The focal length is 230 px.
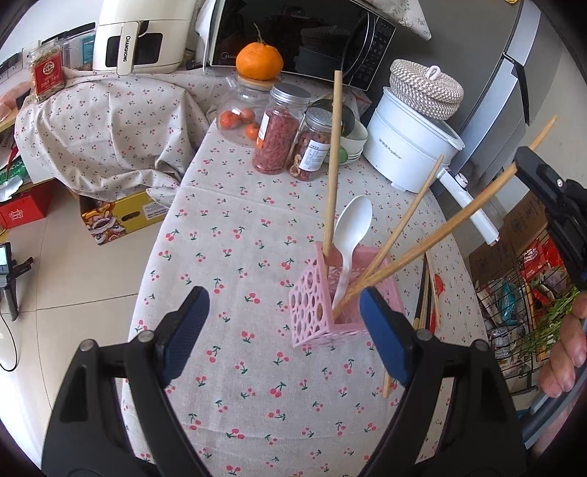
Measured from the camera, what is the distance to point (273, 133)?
1.024 feet

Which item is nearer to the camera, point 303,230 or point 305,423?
point 305,423

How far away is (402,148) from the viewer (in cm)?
39.8

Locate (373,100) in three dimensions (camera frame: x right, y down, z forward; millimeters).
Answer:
(328, -476, 680)

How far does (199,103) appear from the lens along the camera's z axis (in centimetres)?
44.1

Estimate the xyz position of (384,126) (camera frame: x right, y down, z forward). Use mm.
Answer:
(215, -223, 412)

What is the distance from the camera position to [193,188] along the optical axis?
309 millimetres

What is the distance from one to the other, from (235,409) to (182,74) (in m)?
0.583

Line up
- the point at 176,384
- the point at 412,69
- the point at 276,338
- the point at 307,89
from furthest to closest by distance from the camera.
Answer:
the point at 307,89, the point at 412,69, the point at 276,338, the point at 176,384

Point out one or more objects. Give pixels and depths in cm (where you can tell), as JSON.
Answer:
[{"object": "microwave", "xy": [293, 33]}, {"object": "white spoon", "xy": [352, 224], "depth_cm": 17.7}, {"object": "cherry-print tablecloth", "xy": [234, 257], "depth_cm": 27.0}, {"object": "white pot", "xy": [407, 146], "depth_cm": 38.8}, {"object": "wire basket", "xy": [514, 323]}, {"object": "pink perforated holder", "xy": [323, 308], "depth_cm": 15.4}]

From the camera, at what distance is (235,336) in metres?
0.213

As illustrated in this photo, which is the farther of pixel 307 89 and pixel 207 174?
pixel 307 89

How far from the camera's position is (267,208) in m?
0.328

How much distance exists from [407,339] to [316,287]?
11.1cm

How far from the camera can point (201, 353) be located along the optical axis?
7.52 inches

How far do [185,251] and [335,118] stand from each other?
22.0cm

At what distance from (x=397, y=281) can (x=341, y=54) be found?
54.0 centimetres

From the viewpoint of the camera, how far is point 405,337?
0.070 meters
